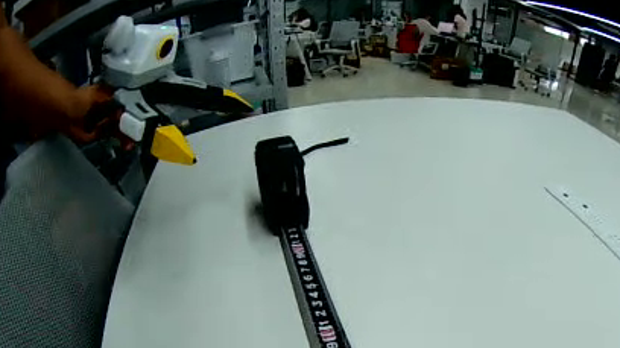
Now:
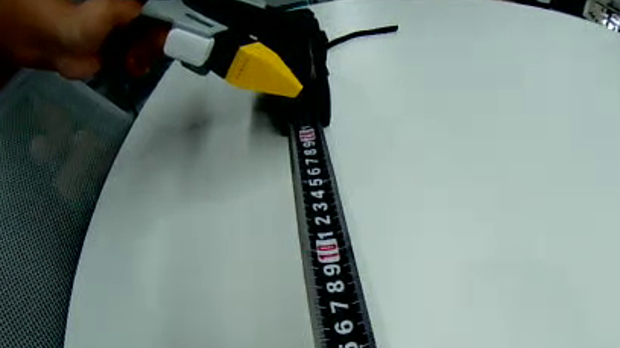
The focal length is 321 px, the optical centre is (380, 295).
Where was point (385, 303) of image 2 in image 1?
[359, 344]
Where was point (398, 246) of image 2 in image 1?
[364, 309]
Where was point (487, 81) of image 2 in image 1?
[419, 183]
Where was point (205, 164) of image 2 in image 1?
[215, 254]
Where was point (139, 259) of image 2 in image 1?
[168, 322]
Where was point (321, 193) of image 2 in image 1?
[311, 277]
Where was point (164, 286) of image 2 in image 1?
[195, 342]
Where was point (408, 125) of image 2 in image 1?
[363, 226]
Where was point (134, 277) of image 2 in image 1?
[165, 335]
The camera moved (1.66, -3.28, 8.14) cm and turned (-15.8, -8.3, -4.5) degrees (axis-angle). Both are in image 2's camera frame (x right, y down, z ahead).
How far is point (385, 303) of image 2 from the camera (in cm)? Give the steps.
Match in image 1: (359, 344)
Lens distortion: small
With the camera's turn undone = (359, 344) rotated by (15.8, 8.3, 4.5) degrees = (406, 255)
Disparity in y = 255 − 303 = -48 px
Pixels from centre = 255 − 295 = -40 px
Depth = (focal length × move down − pixels from centre × move ahead) / disparity = (321 × (-3.28) − (-40) × 8.14) / (-48) = (-1052.88 − (-325.6)) / (-48) = -727.28 / (-48) = 15.2 cm
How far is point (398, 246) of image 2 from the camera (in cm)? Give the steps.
Match in image 1: (364, 309)
Lens distortion: small
With the camera's turn undone = (364, 309) rotated by (15.8, 8.3, 4.5) degrees = (414, 219)
Disparity in y = 219 − 246 = -27 px
Pixels from centre = 219 − 295 = -76 px
Depth = (focal length × move down − pixels from centre × move ahead) / disparity = (321 × (-3.28) − (-76) × 8.14) / (-27) = (-1052.88 − (-618.64)) / (-27) = -434.24 / (-27) = 16.1 cm
